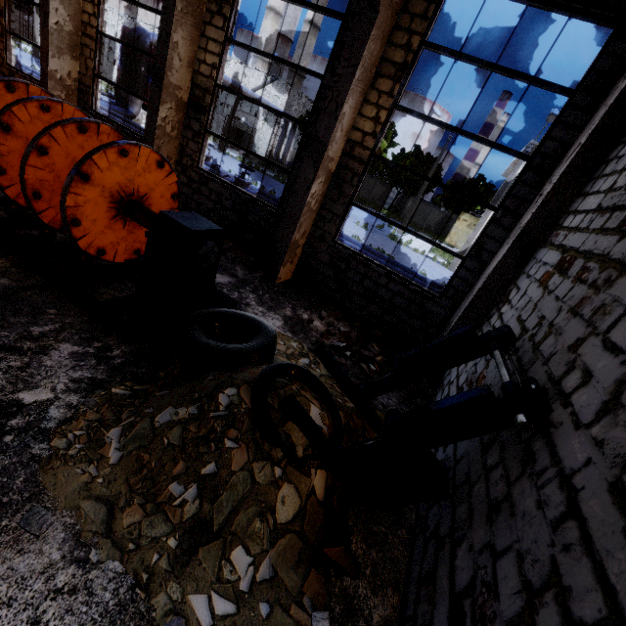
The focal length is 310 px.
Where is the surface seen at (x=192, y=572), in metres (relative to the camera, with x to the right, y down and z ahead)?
(-0.94, 2.01, 2.43)

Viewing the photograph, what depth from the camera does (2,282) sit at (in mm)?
4285

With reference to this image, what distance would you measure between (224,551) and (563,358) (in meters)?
3.28

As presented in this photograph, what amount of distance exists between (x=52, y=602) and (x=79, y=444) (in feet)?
3.80

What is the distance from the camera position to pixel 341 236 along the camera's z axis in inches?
467

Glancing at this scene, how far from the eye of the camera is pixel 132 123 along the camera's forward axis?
14.7 metres

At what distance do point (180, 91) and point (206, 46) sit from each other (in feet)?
3.99

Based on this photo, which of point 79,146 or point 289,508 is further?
point 79,146

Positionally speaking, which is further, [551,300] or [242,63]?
[242,63]

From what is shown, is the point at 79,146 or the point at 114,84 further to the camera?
the point at 114,84

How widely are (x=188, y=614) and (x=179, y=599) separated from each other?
0.12 meters

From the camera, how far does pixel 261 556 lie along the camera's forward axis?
8.58ft

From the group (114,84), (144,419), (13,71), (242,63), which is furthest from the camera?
(242,63)

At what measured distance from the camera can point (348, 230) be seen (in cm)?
2069

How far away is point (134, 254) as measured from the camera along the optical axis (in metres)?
5.55

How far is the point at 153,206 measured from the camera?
535cm

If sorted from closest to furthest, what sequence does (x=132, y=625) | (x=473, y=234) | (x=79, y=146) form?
(x=132, y=625) → (x=79, y=146) → (x=473, y=234)

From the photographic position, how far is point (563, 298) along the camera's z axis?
10.9 ft

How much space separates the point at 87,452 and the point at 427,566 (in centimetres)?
322

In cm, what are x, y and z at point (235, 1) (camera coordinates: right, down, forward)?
(-177, -710, 713)

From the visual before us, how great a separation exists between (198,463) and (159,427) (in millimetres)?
547

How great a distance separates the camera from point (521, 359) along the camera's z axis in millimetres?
3414

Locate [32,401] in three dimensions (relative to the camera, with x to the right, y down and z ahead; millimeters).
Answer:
(-2737, 864, 3057)
